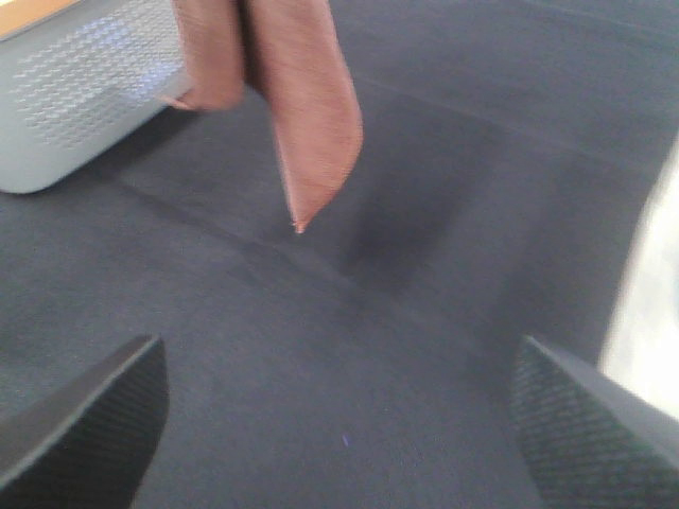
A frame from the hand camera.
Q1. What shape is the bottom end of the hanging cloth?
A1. A downward-pointing tip

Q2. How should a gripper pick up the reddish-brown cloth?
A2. Pinch a fold of the cloth firmly and lift it slowly so that it doesn't slip or snag.

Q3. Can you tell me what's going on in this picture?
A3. A reddish-brown cloth hangs over a dark surface, with part of a grey container with small holes at the upper left, a pale object at the right edge and two dark gripper fingers at the bottom.

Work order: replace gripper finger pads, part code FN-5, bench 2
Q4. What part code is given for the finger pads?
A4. The part code for the finger pads is FN-5.

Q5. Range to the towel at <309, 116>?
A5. 0.331 metres

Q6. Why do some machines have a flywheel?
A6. A flywheel stores rotational energy and helps keep the machine's speed steady.

